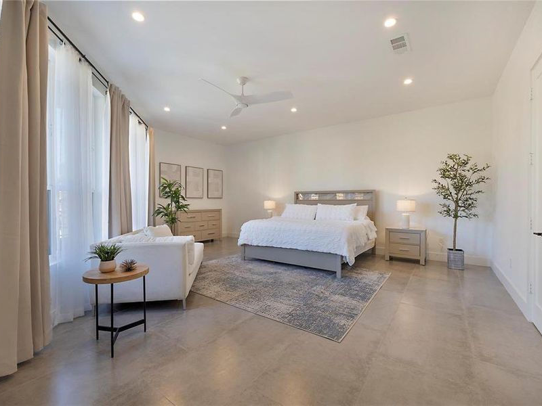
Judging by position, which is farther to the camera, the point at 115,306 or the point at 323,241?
the point at 323,241

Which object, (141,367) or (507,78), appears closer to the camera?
(141,367)

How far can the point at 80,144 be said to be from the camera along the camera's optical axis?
2546 millimetres

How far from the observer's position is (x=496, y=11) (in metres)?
2.41

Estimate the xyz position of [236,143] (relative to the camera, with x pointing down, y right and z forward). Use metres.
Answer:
(-1.98, -1.15, 7.86)

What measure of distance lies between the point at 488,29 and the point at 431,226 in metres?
3.44

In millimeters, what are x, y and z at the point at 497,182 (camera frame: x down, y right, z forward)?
(-343, 3744, 4071)

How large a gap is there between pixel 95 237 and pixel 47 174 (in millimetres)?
1143

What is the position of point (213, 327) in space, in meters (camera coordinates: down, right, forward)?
(1.20, -0.56, 2.28)

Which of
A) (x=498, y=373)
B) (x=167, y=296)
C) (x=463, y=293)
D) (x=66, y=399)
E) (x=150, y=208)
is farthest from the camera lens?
(x=150, y=208)

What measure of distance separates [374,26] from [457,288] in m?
3.47

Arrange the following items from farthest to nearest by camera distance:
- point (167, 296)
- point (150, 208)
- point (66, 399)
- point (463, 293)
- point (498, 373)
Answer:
point (150, 208) → point (463, 293) → point (167, 296) → point (498, 373) → point (66, 399)

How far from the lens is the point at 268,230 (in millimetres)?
4512

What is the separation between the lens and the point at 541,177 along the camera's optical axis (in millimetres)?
2295

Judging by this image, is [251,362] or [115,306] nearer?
[251,362]

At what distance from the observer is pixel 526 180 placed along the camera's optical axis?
104 inches

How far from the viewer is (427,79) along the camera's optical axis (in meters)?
3.77

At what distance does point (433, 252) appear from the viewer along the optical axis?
4932 millimetres

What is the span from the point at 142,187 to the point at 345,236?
13.3ft

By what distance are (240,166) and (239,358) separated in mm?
6572

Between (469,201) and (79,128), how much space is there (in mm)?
6148

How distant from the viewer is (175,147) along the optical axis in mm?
6683

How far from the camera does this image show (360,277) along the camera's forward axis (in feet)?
12.4
